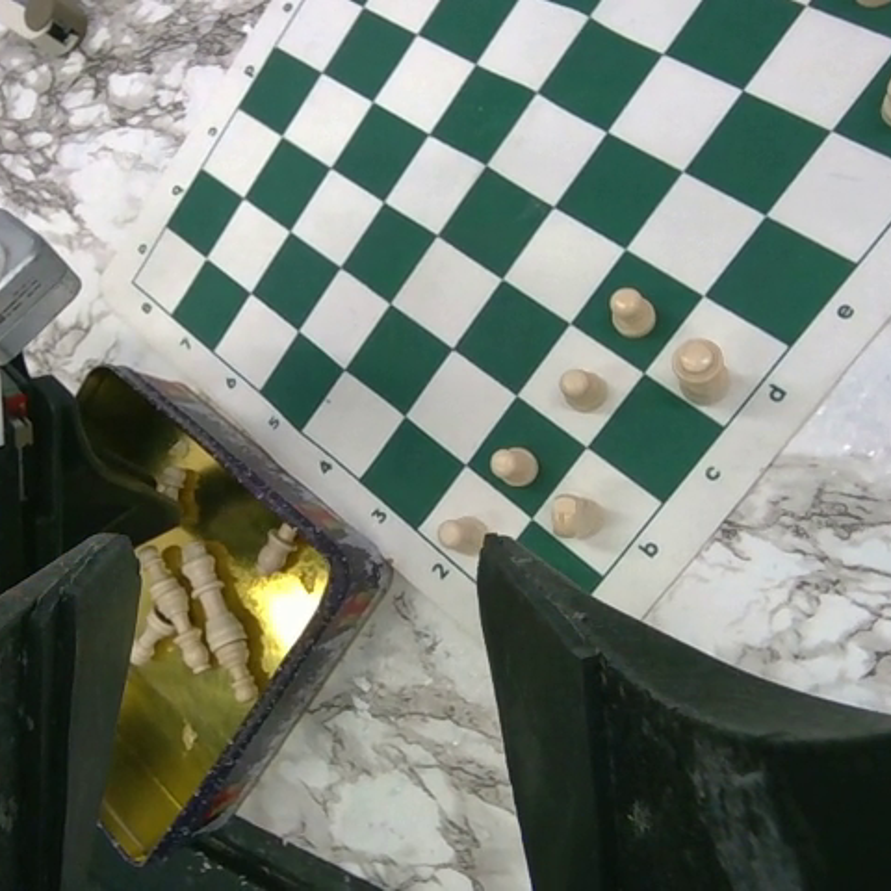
the board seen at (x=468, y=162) along-axis offset from the fingertips: 254 mm.
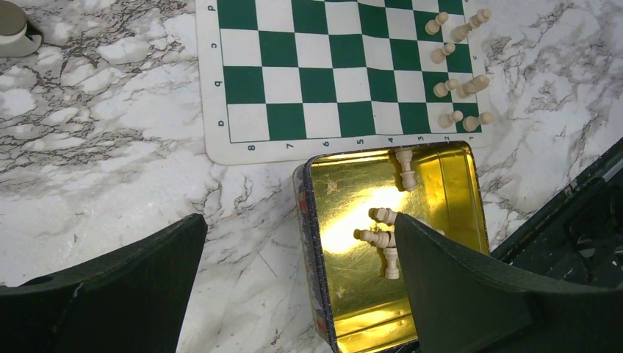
the gold tin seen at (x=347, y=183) along-axis offset from the fingertips: 123 mm.
